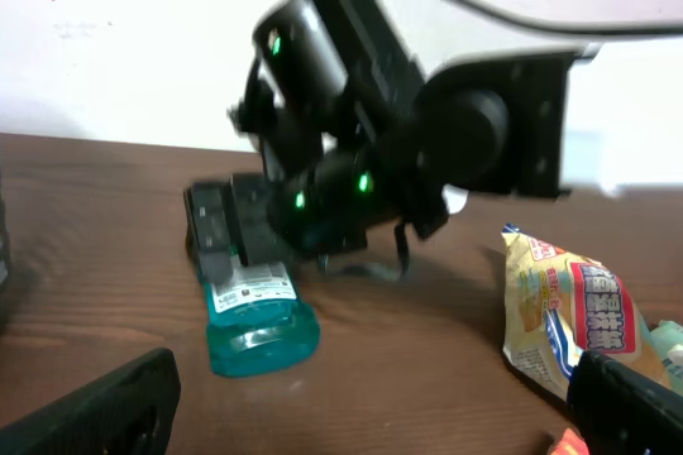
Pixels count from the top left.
| fingertips to the blue bottle (meters) | 0.19 |
| distance, fingertips to the snack bag at (576, 305) (meters) | 0.29 |
